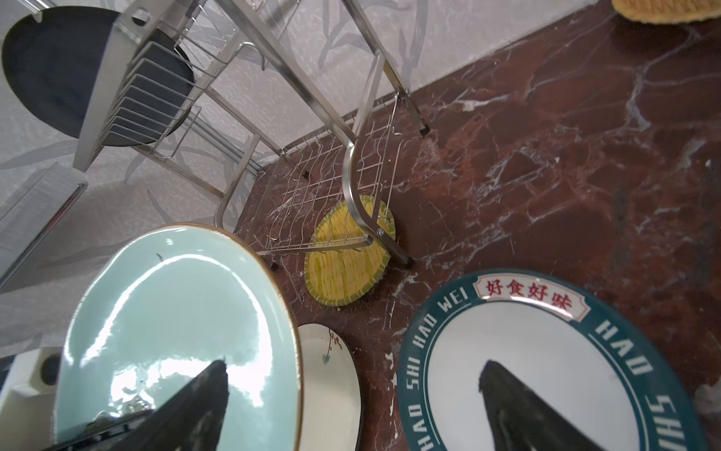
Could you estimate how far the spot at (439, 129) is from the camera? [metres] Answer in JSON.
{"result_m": 0.427}
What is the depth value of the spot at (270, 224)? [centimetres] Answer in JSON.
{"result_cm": 64.4}
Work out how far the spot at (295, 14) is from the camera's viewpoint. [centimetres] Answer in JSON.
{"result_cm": 48.8}
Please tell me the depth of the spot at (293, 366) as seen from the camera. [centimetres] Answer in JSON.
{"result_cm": 14.3}
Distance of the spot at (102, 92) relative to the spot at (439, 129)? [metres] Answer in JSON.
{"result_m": 0.413}
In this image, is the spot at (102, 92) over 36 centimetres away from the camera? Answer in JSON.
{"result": false}
